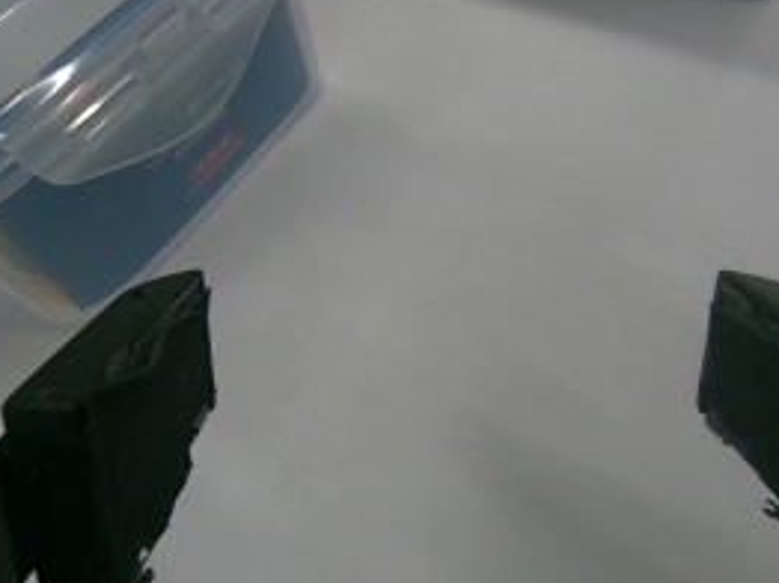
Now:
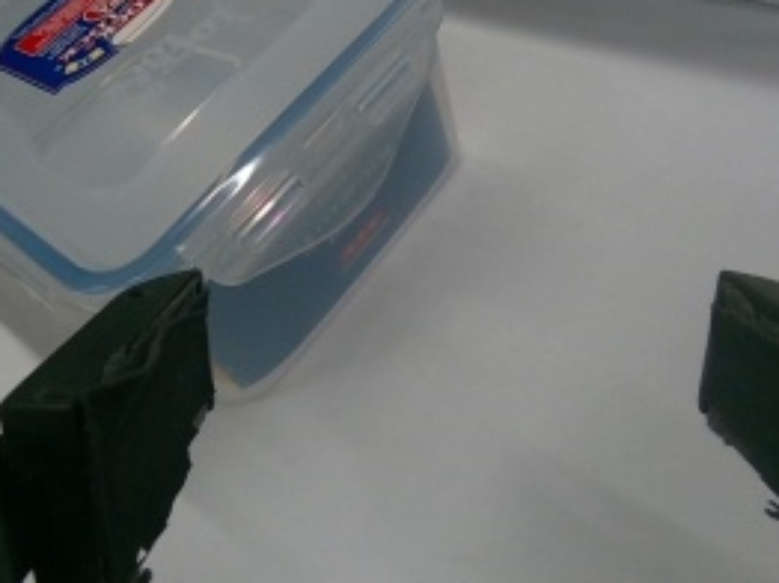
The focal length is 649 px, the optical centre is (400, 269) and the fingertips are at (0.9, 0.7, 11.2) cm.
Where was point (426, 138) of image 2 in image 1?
[281, 56]
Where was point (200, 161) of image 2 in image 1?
[24, 50]
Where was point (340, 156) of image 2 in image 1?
[182, 58]
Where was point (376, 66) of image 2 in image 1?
out of view
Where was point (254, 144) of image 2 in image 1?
[84, 37]
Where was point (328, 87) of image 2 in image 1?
out of view
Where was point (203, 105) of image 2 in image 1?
out of view
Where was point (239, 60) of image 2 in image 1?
out of view
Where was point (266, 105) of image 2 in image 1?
out of view
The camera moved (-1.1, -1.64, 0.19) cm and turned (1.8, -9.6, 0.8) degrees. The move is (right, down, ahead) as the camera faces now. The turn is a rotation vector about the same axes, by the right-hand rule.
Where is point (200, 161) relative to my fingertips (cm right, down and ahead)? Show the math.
Same point in image 1: (24, 50)
Lens distortion: small
Without the rotation = (24, 50) rotated by (-1.8, 9.6, -0.8) degrees = (158, 92)
Shift in y = 92 - 161 = -69 px
Pixels from centre = 92 - 269 = -177 px
Depth = (focal length * move down - pixels from centre * move ahead) / shift = (649 * (-1.64) - (-177) * 0.19) / (-69) = (-1064.36 - (-33.63)) / (-69) = -1030.73 / (-69) = 14.9 cm
Right of the camera = (x - centre x) * depth / focal length = (200 - 400) * 14.9 / 649 = -4.6 cm
Down from the camera = (y - centre y) * depth / focal length = (161 - 269) * 14.9 / 649 = -2.5 cm
Offset = (right, down, depth) - fingertips = (-4.6, -2.5, 14.9) - (0.9, 0.7, 11.2) = (-5.5, -3.2, 3.7) cm
Would the fingertips close on that exact spot? no
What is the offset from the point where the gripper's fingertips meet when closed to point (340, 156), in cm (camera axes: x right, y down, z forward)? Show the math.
Same point in image 1: (182, 58)
Lens distortion: small
Without the rotation = (182, 58) rotated by (-1.8, 9.6, -0.8) degrees = (296, 91)
Shift in y = 91 - 156 = -65 px
Pixels from centre = 91 - 269 = -178 px
Depth = (focal length * move down - pixels from centre * move ahead) / shift = (649 * (-1.64) - (-178) * 0.19) / (-65) = (-1064.36 - (-33.82)) / (-65) = -1030.54 / (-65) = 15.9 cm
Right of the camera = (x - centre x) * depth / focal length = (340 - 400) * 15.9 / 649 = -1.5 cm
Down from the camera = (y - centre y) * depth / focal length = (156 - 269) * 15.9 / 649 = -2.8 cm
Offset = (right, down, depth) - fingertips = (-1.5, -2.8, 15.9) - (0.9, 0.7, 11.2) = (-2.4, -3.5, 4.7) cm
Would the fingertips close on that exact spot? no
